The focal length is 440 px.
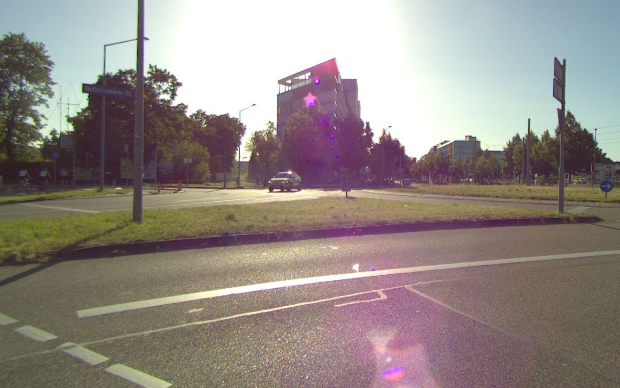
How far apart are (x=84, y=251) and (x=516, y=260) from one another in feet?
22.8

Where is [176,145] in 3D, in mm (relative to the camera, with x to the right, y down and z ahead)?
(-20646, -7366, 70365)

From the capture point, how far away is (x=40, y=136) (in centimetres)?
5928

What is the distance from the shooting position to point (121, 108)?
6049cm

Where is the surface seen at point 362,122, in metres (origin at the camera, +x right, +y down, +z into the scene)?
(8.89, -11.51, 73.58)

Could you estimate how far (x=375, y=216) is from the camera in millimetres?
11114

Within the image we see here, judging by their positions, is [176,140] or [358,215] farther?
[176,140]

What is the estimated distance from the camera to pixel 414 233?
990 centimetres

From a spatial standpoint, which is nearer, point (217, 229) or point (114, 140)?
point (217, 229)

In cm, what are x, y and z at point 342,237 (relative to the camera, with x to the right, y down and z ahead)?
(70, 87, 922)

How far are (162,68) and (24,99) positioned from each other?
20.3 metres

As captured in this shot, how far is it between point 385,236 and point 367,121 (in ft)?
216

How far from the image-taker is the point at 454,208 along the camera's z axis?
43.0 ft

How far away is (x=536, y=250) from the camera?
317 inches

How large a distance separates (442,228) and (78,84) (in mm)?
8715

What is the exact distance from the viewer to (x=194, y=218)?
34.0 feet

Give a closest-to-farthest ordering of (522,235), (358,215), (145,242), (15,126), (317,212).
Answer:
(145,242), (522,235), (358,215), (317,212), (15,126)

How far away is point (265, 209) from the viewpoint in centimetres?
1246

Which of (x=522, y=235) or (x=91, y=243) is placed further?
(x=522, y=235)

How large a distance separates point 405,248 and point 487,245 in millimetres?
1694

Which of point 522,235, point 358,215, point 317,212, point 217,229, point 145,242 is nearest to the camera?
point 145,242

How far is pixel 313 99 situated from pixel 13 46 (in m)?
41.1

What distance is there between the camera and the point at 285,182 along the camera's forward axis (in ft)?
121
